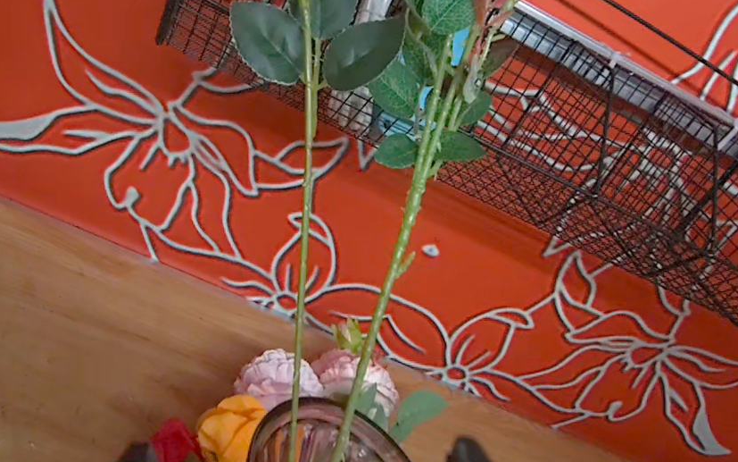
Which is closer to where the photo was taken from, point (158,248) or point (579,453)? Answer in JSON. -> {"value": "point (158,248)"}
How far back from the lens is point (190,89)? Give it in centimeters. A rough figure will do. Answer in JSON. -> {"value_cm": 57}
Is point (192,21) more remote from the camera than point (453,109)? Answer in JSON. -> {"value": true}
